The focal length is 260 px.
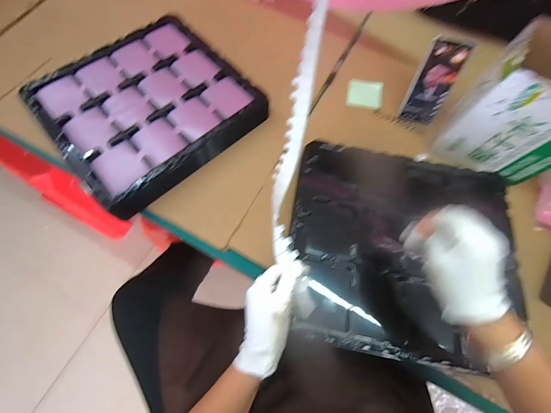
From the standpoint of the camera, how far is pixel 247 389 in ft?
1.059

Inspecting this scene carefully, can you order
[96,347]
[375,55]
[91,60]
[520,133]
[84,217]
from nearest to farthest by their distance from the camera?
[520,133]
[91,60]
[375,55]
[84,217]
[96,347]

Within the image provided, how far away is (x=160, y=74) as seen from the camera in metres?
0.547

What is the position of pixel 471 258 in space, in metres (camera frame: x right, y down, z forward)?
(0.212, 0.056, 0.294)

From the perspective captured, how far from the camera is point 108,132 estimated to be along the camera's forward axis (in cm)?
48.9

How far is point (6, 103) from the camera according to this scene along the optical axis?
0.548 metres

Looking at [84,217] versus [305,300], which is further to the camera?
[84,217]

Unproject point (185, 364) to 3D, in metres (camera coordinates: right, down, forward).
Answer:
(-0.174, 0.303, 0.514)

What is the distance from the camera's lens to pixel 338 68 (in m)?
0.648

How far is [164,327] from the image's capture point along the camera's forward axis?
50.7cm

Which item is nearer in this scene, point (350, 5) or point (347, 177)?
point (347, 177)

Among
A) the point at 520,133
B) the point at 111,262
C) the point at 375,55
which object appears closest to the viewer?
the point at 520,133

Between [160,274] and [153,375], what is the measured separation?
0.179 meters

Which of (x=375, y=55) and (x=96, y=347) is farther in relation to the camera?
(x=96, y=347)

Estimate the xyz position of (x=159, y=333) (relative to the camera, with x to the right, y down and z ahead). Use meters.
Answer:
(-0.218, 0.237, 0.499)

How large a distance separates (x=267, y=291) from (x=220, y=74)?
0.451 m

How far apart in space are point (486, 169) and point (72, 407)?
5.485 feet

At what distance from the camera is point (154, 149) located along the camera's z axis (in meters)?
0.490

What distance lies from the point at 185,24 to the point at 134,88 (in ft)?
0.700

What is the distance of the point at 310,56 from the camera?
384 mm

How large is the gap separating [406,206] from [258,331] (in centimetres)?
34.2

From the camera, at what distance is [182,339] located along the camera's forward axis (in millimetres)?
530

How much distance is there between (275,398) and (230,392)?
0.116m
